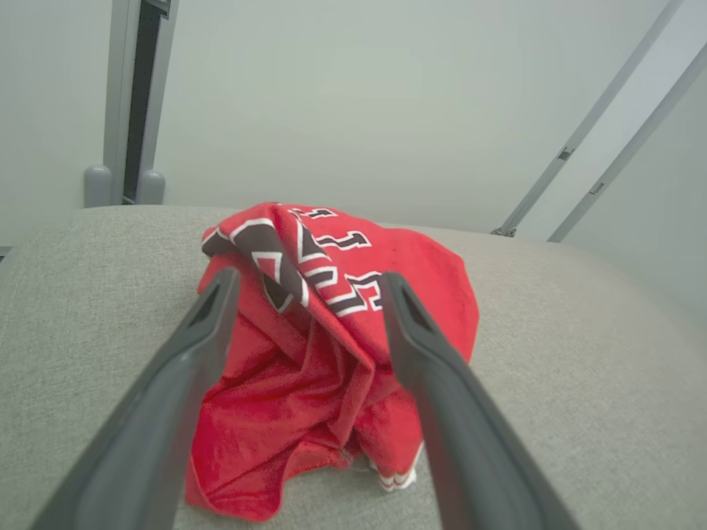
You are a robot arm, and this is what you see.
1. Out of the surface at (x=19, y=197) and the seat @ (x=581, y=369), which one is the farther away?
the surface at (x=19, y=197)
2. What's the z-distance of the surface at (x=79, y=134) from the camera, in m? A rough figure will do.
0.46 m
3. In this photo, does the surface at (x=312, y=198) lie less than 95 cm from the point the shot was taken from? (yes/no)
yes
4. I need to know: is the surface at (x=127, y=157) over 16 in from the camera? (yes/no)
yes
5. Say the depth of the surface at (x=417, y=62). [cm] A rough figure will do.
67 cm
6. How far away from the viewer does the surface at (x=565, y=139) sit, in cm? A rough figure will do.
108 cm
